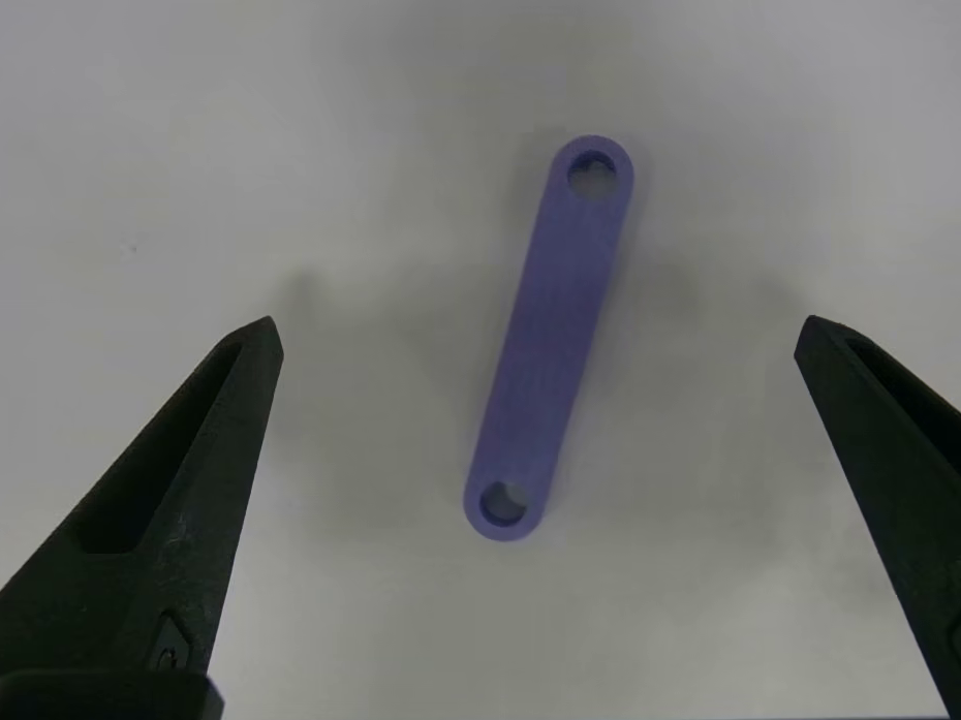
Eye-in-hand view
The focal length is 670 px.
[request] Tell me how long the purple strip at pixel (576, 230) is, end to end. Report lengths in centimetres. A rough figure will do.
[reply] 9 cm
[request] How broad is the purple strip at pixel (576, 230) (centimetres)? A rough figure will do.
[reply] 2 cm
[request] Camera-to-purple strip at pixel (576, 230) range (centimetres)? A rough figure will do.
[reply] 14 cm
